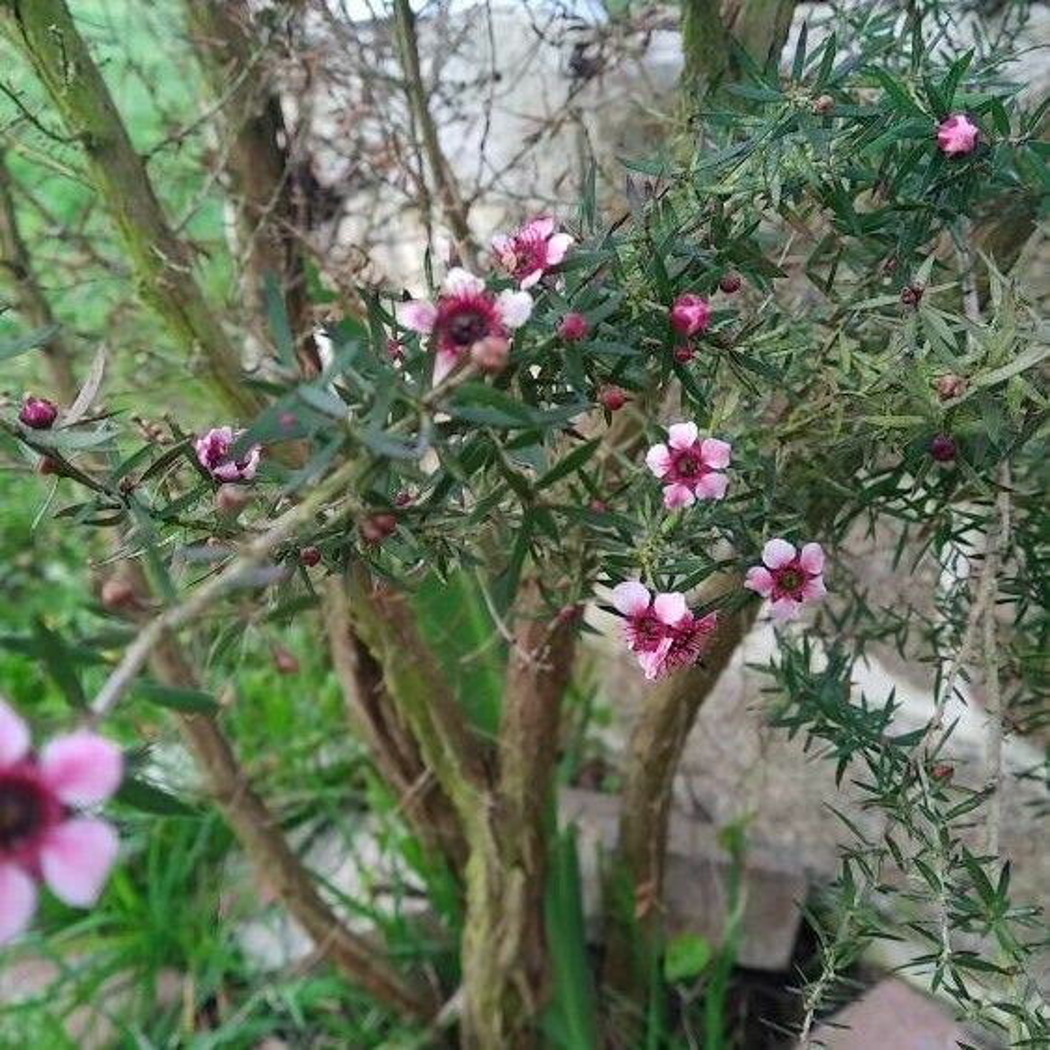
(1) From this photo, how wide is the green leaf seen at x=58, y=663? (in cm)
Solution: about 0.3 cm
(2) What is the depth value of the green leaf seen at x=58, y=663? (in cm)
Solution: about 20.7 cm
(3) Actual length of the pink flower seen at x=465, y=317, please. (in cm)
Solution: about 1.6 cm
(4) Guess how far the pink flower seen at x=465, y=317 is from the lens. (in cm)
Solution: about 24.1 cm
